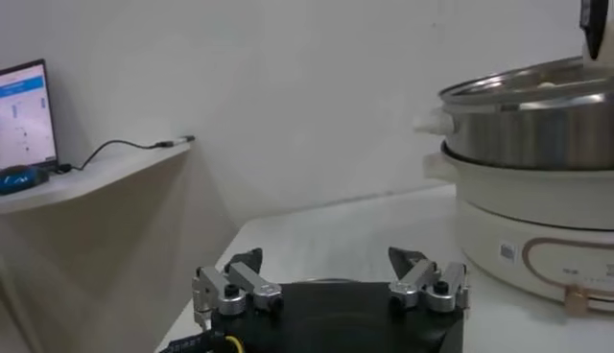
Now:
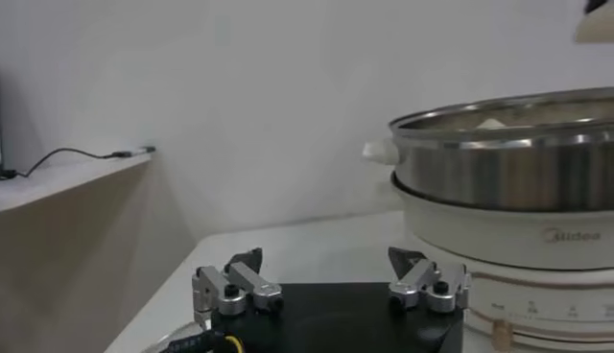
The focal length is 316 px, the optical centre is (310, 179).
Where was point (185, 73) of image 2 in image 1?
[220, 60]
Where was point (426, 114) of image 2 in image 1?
[473, 83]
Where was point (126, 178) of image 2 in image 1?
[168, 168]
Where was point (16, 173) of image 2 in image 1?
[71, 166]
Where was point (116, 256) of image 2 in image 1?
[162, 244]
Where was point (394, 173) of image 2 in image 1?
[445, 143]
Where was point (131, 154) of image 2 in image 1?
[173, 144]
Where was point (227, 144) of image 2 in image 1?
[264, 129]
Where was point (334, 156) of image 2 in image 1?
[371, 135]
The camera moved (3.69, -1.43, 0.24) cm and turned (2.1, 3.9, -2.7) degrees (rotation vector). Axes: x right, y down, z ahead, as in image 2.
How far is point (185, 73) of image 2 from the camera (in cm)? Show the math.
Same point in image 1: (220, 60)
Lens distortion: small
With the camera's turn undone = (220, 60) rotated by (-2.1, -3.9, 2.7) degrees = (203, 66)
Disparity in x = 203 - 185 = 18 px
Pixels from centre = 203 - 310 = -107 px
Depth = (focal length * move right - pixels from centre * move ahead) / disparity = (316 * 3.69 - (-107) * 0.24) / 18 = (1166.04 - (-25.68)) / 18 = 1191.72 / 18 = 66.2 cm
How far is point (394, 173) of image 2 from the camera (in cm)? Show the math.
Same point in image 1: (445, 143)
Lens distortion: small
With the camera's turn undone = (445, 143) rotated by (-2.1, -3.9, 2.7) degrees = (421, 161)
Disparity in x = 421 - 394 = 27 px
Pixels from centre = 421 - 310 = 111 px
Depth = (focal length * move right - pixels from centre * move ahead) / disparity = (316 * 3.69 - 111 * 0.24) / 27 = (1166.04 - 26.64) / 27 = 1139.4 / 27 = 42.2 cm
